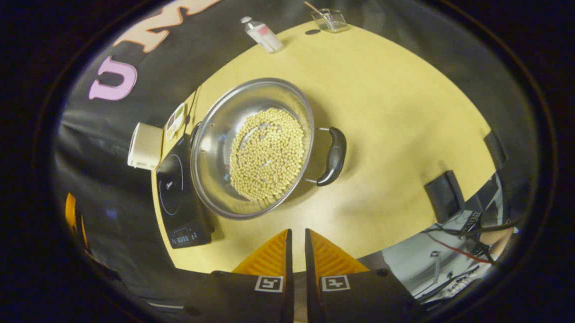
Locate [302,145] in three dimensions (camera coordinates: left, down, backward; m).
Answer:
(-0.027, -0.034, -0.291)

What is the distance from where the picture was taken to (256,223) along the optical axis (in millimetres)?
302

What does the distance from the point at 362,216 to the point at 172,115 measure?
0.885m

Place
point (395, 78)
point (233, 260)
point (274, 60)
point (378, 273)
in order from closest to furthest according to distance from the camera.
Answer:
point (378, 273)
point (395, 78)
point (233, 260)
point (274, 60)

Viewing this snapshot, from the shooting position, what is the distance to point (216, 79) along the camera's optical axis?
1.729 feet

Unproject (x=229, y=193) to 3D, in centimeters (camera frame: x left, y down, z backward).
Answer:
(12.3, 7.5, -31.7)

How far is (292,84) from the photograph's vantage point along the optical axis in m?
0.233

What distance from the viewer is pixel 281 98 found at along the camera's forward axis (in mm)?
294

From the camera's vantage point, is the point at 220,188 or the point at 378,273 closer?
the point at 378,273

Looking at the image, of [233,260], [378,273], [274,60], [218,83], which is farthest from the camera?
[218,83]

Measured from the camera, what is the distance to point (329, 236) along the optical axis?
235 mm

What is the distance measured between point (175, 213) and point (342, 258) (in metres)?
0.490

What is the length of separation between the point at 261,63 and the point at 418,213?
23.17 inches

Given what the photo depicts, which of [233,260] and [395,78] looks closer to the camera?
[395,78]

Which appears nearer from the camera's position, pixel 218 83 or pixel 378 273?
pixel 378 273

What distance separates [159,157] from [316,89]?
776 millimetres

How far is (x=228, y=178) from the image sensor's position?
344 millimetres

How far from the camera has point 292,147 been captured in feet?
0.983

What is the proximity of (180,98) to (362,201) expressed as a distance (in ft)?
2.768

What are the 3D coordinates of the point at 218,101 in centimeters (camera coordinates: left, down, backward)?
(15.3, -15.0, -30.8)

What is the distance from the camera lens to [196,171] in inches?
12.04

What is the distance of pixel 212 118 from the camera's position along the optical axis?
323mm

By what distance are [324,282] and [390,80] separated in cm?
36.8
